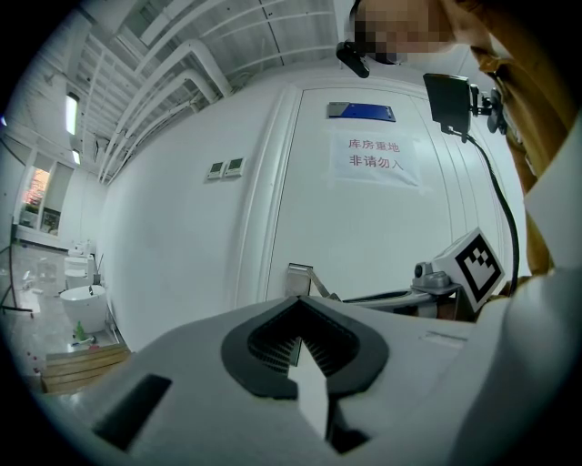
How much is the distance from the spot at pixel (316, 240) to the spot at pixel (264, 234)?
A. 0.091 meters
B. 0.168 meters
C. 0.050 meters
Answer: B
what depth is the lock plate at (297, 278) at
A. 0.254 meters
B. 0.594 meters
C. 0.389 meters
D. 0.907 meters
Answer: C
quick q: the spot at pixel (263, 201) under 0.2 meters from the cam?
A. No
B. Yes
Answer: A
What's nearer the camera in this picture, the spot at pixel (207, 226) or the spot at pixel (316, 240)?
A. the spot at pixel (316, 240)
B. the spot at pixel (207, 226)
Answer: A
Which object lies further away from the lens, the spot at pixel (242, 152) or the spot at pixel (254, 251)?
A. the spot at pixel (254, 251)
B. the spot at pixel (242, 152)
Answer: B
